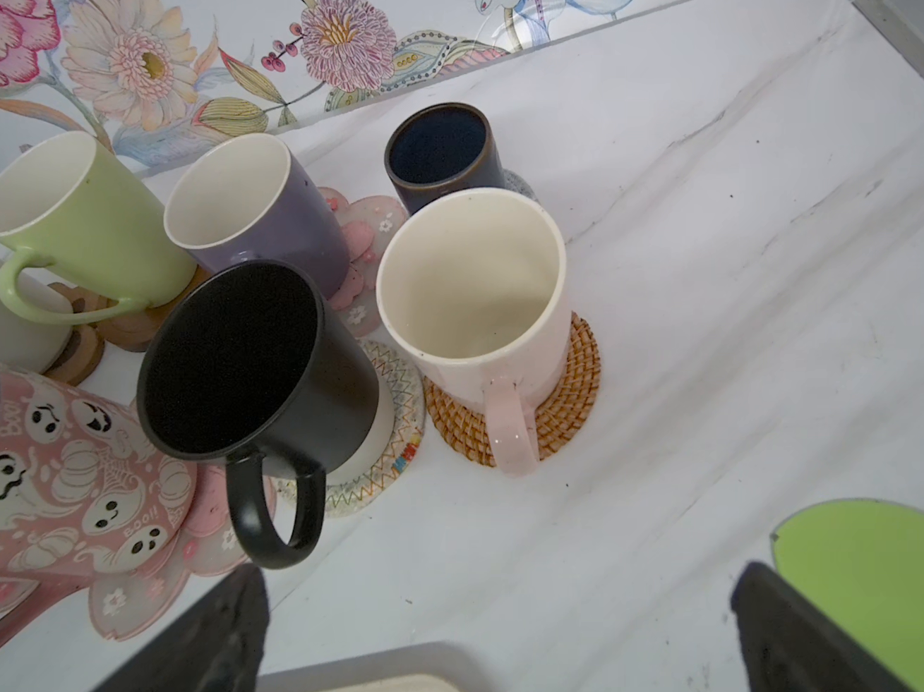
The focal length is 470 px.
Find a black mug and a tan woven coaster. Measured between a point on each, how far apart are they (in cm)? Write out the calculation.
Black mug: at (242, 373), depth ≈ 25.8 cm
Tan woven coaster: at (562, 415), depth ≈ 26.6 cm
Offset in the image plane ≈ 17.7 cm
Depth offset = 26.6 - 25.8 = 0.8 cm
Distance = sqrt(offset in the image plane^2 + depth offset^2) = sqrt(17.7^2 + 0.8^2) = 17.7 cm
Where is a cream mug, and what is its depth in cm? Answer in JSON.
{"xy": [468, 238], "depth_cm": 23.1}
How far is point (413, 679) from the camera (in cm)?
21.9
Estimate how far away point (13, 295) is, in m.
0.282
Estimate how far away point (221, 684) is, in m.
0.081
